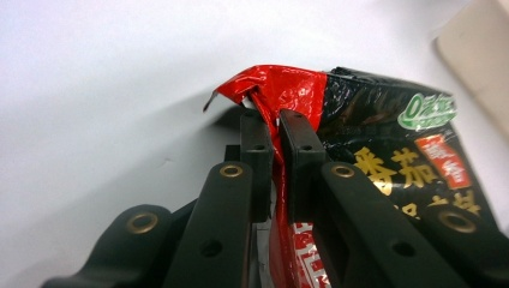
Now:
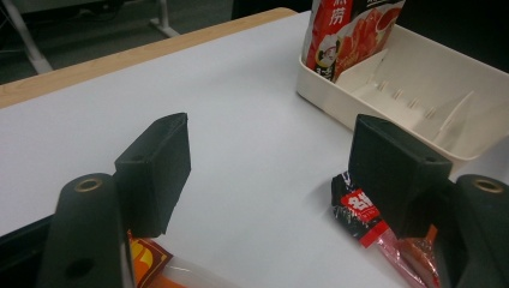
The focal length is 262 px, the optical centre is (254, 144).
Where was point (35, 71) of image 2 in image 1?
out of view
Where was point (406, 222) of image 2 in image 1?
on the gripper
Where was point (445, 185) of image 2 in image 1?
on the gripper
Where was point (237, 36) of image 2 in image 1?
out of view
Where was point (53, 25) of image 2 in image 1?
out of view
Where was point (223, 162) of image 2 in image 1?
hidden
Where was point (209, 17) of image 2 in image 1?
out of view
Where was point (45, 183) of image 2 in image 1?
out of view
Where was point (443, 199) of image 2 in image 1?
on the gripper
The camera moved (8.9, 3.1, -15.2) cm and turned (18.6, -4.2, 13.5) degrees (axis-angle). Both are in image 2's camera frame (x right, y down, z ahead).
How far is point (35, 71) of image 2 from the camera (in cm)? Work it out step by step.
Same point in image 1: out of view, so can't triangulate
Estimated depth ≈ 133.8 cm
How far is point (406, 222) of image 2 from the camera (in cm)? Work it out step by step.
Same point in image 1: it moves with the camera, so can't triangulate
Estimated depth ≈ 7.9 cm
